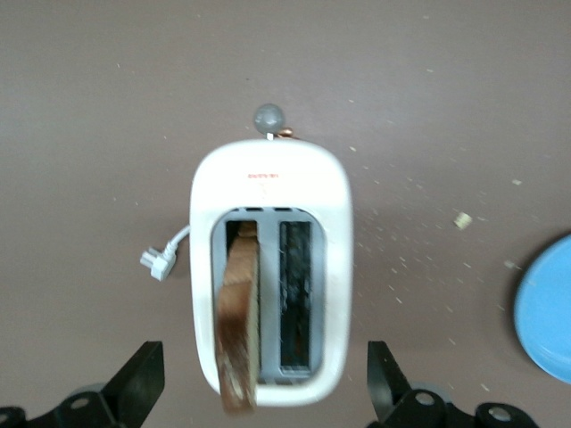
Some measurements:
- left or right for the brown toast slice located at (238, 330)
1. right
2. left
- 2.
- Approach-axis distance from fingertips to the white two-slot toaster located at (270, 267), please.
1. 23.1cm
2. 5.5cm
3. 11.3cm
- 3.
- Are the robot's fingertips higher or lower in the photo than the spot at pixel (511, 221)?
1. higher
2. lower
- 2.
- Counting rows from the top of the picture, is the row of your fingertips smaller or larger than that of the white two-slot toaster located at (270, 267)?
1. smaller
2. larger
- 2.
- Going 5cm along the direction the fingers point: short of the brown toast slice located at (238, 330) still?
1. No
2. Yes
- 1.
